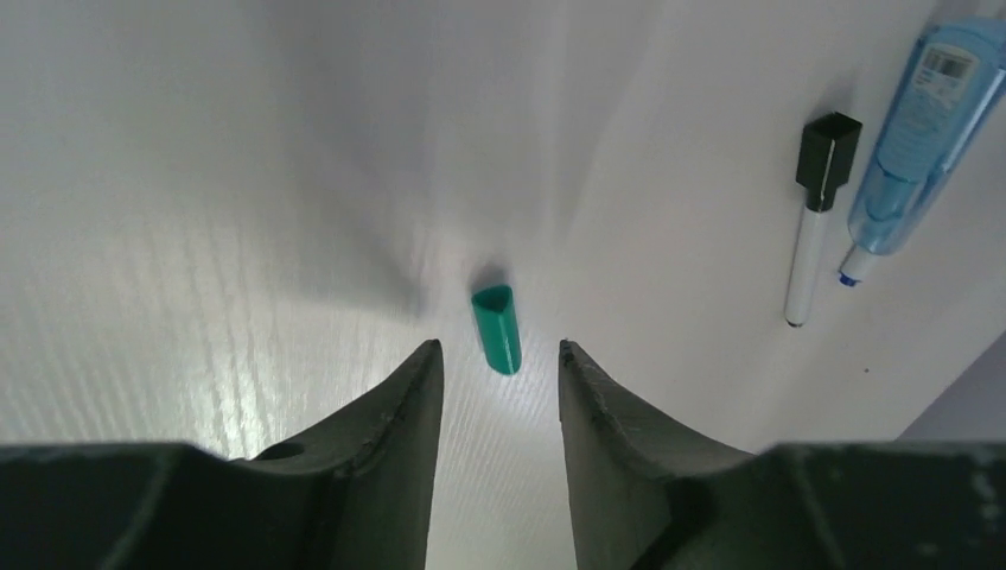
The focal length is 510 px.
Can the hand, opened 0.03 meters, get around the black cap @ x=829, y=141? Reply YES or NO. YES
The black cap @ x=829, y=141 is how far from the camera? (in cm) 16.0 centimeters from the camera.
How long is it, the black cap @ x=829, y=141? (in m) It comes to about 0.033 meters.
